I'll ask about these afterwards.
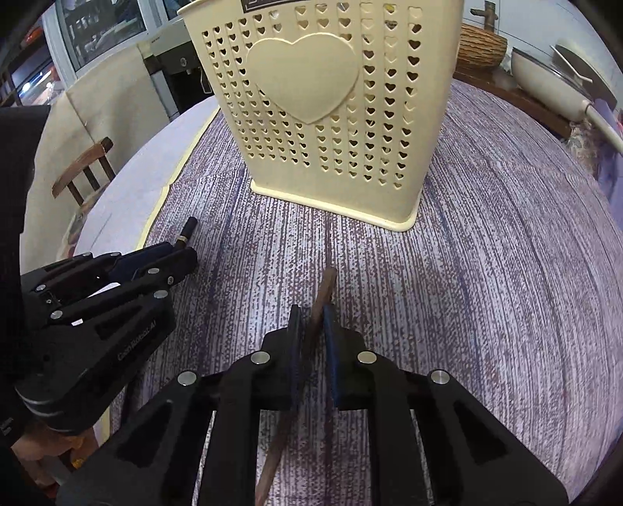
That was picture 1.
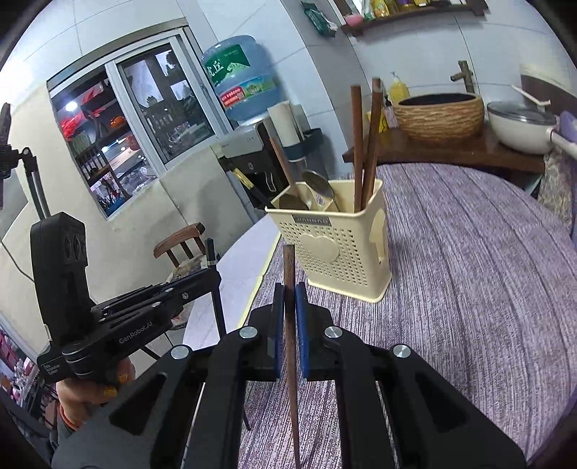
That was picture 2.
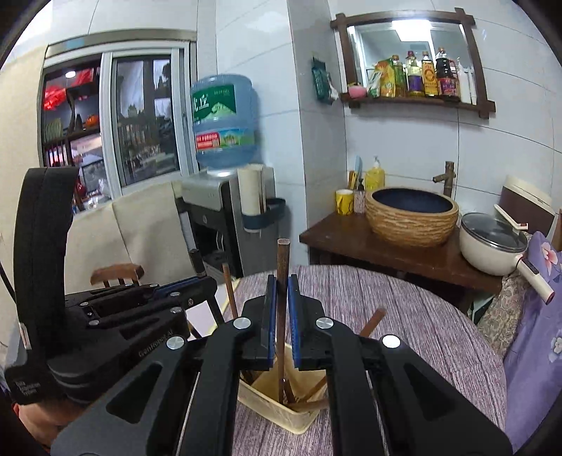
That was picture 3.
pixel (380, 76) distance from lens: 71.0 centimetres
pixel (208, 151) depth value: 75.6 centimetres
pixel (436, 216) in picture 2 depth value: 35.4 centimetres
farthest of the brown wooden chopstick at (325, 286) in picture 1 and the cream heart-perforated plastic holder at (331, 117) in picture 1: The brown wooden chopstick
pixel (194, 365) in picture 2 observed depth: 6.1 centimetres
